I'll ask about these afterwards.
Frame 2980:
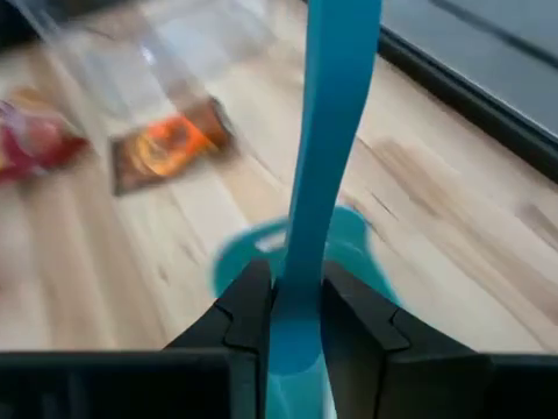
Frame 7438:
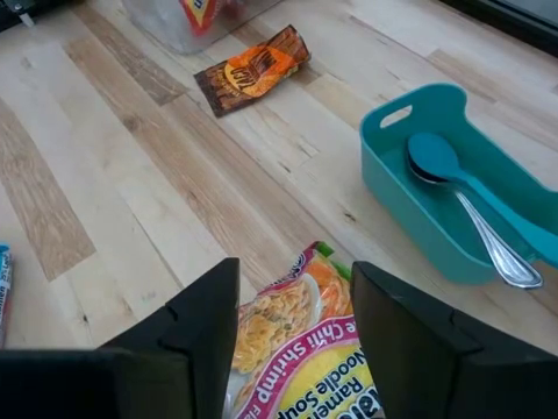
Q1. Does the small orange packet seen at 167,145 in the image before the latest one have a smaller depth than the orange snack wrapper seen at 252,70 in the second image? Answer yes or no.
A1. Yes.

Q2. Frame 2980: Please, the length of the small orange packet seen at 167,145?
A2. 4.7 inches.

